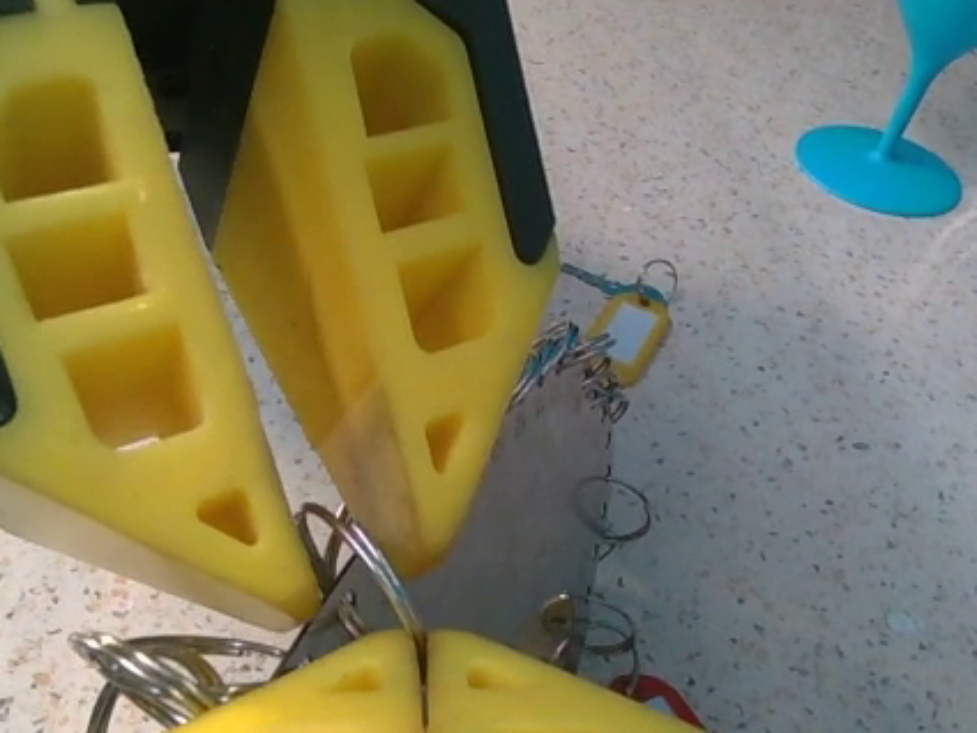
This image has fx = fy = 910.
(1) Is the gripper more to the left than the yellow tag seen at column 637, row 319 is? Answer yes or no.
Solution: Yes
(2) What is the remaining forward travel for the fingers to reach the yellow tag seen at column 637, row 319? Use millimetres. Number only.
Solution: 226
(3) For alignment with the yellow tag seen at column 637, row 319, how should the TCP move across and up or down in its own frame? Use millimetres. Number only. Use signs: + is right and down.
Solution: [77, 62]
